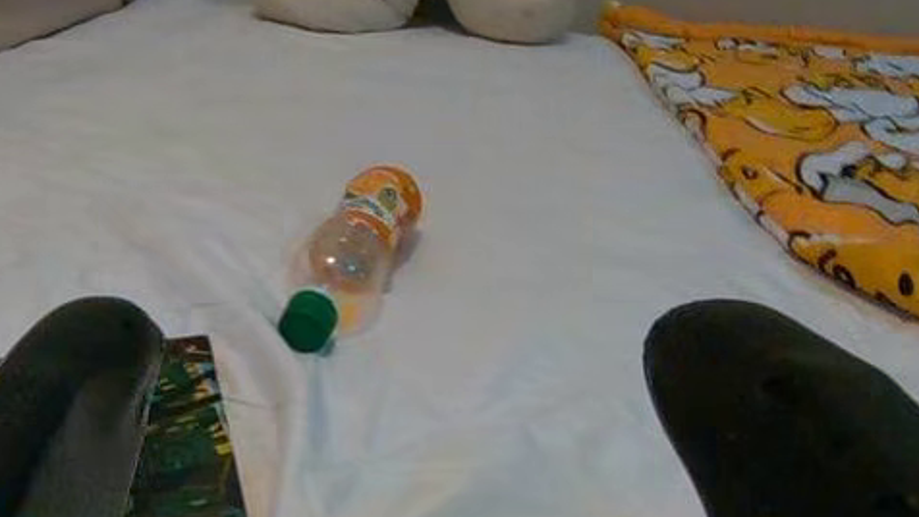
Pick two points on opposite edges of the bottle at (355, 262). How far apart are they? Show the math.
Physical span ≈ 5.8 cm
Opposite edges: (307, 241), (389, 277)
Span in the image = √((389 − 307)² + (277 − 241)²) = 90 px
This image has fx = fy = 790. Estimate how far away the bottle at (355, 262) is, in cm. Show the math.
Depth = focal length × physical span / span in the image = 790 × 5.8 / 90 = 50.9 cm
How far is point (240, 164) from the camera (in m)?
0.671
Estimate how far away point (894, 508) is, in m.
0.063
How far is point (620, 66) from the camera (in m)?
1.037
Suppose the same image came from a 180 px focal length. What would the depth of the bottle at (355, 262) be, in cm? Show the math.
Depth = focal length × physical span / span in the image = 180 × 5.8 / 90 = 11.6 cm
